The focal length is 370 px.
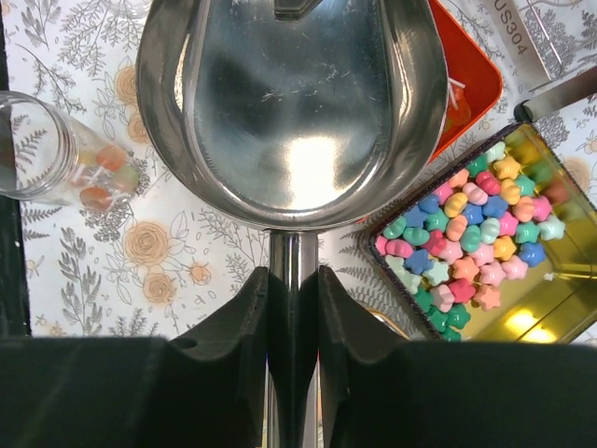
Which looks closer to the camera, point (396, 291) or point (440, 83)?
point (440, 83)

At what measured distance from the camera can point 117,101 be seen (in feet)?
1.10

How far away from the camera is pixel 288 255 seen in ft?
0.42

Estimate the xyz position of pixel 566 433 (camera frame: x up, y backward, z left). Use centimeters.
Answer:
(-1.6, -2.9, -2.1)

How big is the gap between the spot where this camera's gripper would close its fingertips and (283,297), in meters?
0.04

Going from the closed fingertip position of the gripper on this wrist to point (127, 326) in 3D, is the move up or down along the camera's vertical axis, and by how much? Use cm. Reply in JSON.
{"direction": "down", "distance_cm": 6.9}

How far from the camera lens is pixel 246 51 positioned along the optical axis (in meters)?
0.15

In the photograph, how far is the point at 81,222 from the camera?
32.8cm

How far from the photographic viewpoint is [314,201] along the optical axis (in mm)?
145

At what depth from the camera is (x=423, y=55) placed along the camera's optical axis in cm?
14.8

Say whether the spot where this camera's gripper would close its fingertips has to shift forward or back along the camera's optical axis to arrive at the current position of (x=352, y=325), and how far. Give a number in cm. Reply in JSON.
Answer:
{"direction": "back", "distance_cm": 6.3}

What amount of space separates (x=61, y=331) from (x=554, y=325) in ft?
1.46

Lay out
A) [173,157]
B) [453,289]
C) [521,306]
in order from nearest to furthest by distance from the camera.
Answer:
[173,157] → [453,289] → [521,306]

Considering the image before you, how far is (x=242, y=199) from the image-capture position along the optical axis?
141mm

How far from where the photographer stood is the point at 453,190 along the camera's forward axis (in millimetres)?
336

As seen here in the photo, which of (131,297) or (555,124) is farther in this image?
(555,124)

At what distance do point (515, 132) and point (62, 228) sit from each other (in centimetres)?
41.0

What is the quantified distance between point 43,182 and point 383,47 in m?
0.20

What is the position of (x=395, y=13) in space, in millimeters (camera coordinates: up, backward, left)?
(88, -149, -40)

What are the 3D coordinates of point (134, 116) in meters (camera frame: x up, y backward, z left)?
(0.103, -0.335, 0.151)

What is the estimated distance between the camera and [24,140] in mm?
228

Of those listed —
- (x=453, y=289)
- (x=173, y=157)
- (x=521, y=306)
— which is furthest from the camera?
(x=521, y=306)

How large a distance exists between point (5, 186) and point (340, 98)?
0.21 m

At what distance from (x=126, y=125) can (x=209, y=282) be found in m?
0.16

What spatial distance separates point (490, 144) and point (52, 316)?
408 mm

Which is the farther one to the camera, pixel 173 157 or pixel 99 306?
pixel 99 306

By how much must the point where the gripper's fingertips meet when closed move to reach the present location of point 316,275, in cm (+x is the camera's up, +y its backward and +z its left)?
(0.3, 2.2, -0.8)
